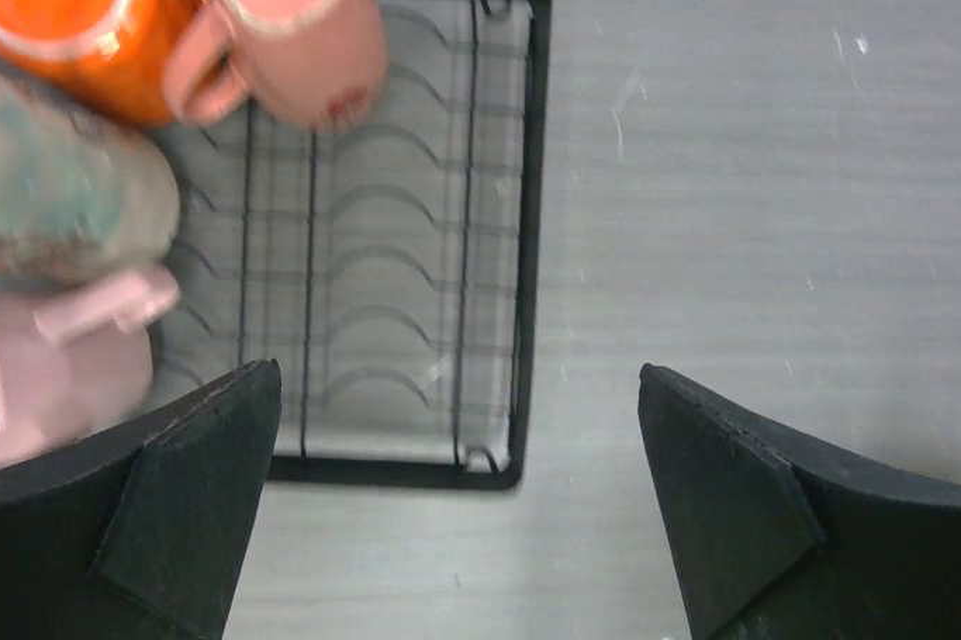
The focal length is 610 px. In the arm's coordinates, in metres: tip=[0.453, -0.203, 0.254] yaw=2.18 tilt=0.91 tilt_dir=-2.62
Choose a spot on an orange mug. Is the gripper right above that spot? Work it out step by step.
Orange mug: pixel (85, 24)
Spot straight below the gripper: (423, 345)
Offset right in the image ~ -0.147 m
Offset up in the image ~ 0.140 m
Image right, in the arm's axes = (cos(yaw), sin(yaw)) = (cos(2.18), sin(2.18)) = (-0.572, 0.820)
Image up, in the arm's axes = (-sin(yaw), cos(yaw)) = (-0.820, -0.572)
Move = offset right * image right + offset up * image up = -0.147 * (-0.572, 0.820) + 0.140 * (-0.820, -0.572) = (-0.031, -0.201) m
Goal = tip + move = (0.453, -0.203) + (-0.031, -0.201) = (0.422, -0.404) m
Distance to move = sqrt((-0.031)**2 + (-0.201)**2) = 0.203 m
Lined up (within 0.02 m)? 0.203 >= 0.02, so no
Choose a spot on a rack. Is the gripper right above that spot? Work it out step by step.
Rack: pixel (355, 259)
Spot straight below the gripper: (423, 345)
Offset right in the image ~ -0.041 m
Offset up in the image ~ 0.052 m
Image right, in the arm's axes = (cos(yaw), sin(yaw)) = (cos(2.18), sin(2.18)) = (-0.572, 0.820)
Image up, in the arm's axes = (-sin(yaw), cos(yaw)) = (-0.820, -0.572)
Move = offset right * image right + offset up * image up = -0.041 * (-0.572, 0.820) + 0.052 * (-0.820, -0.572) = (-0.019, -0.063) m
Goal = tip + move = (0.453, -0.203) + (-0.019, -0.063) = (0.434, -0.266) m
Distance to move = sqrt((-0.019)**2 + (-0.063)**2) = 0.066 m
Lined up (within 0.02 m)? 0.066 >= 0.02, so no
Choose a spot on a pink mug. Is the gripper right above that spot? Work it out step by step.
Pink mug: pixel (287, 17)
Spot straight below the gripper: (423, 345)
Offset right in the image ~ -0.060 m
Offset up in the image ~ 0.138 m
Image right, in the arm's axes = (cos(yaw), sin(yaw)) = (cos(2.18), sin(2.18)) = (-0.572, 0.820)
Image up, in the arm's axes = (-sin(yaw), cos(yaw)) = (-0.820, -0.572)
Move = offset right * image right + offset up * image up = -0.060 * (-0.572, 0.820) + 0.138 * (-0.820, -0.572) = (-0.079, -0.128) m
Goal = tip + move = (0.453, -0.203) + (-0.079, -0.128) = (0.374, -0.331) m
Distance to move = sqrt((-0.079)**2 + (-0.128)**2) = 0.150 m
Lined up (within 0.02 m)? 0.150 >= 0.02, so no
